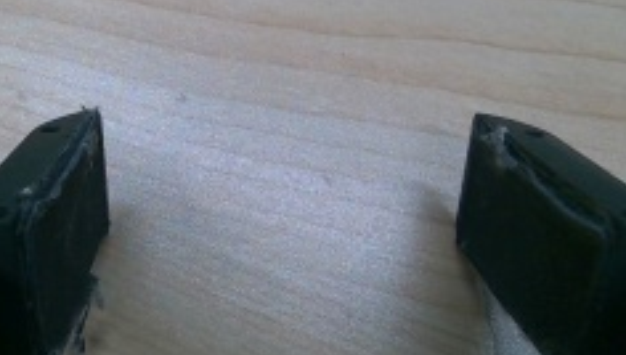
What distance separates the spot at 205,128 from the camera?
Around 11.2 cm
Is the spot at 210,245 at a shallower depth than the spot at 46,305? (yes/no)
No
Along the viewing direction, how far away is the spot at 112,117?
Around 11.1 cm
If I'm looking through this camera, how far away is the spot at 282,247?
Around 10.5 cm
